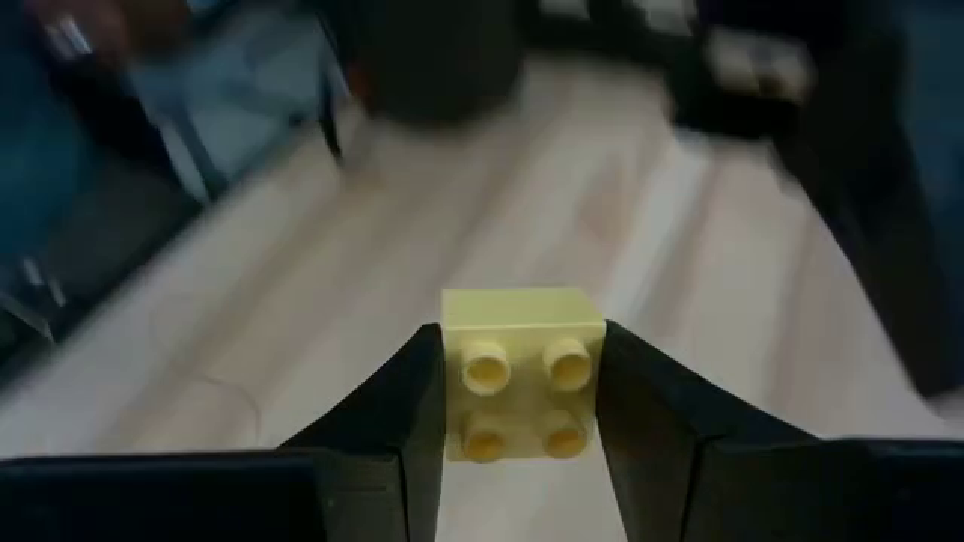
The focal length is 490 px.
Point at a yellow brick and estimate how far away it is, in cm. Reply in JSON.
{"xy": [523, 336], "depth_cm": 9.3}
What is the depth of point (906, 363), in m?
0.098
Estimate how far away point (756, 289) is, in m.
0.285
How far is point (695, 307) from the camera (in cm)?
28.1
